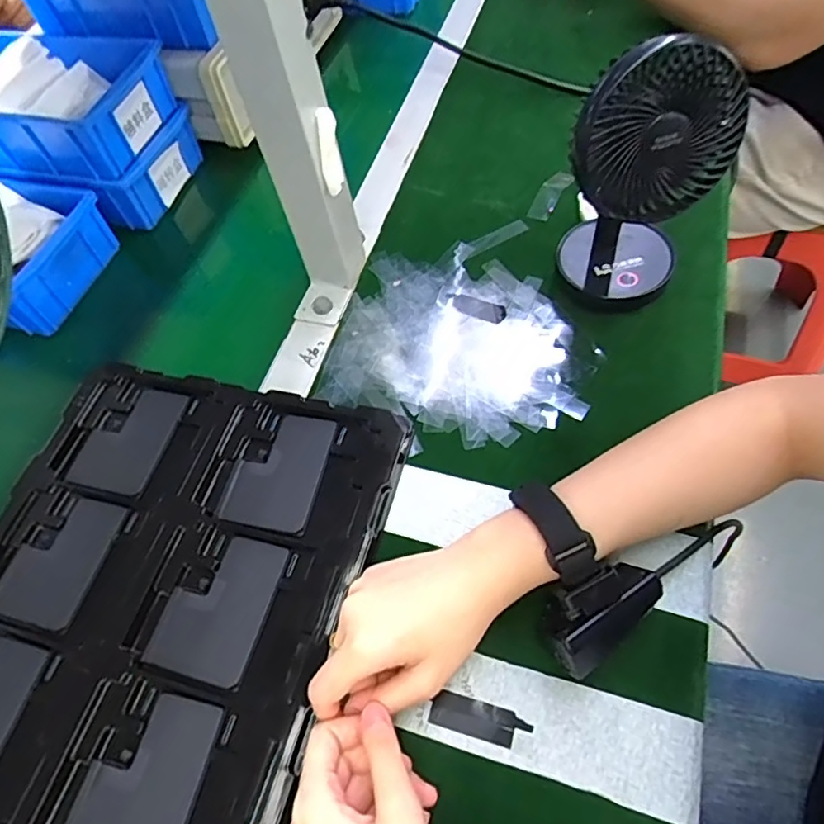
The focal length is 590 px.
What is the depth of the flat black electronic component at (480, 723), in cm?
33.8
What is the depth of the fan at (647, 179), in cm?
42.2
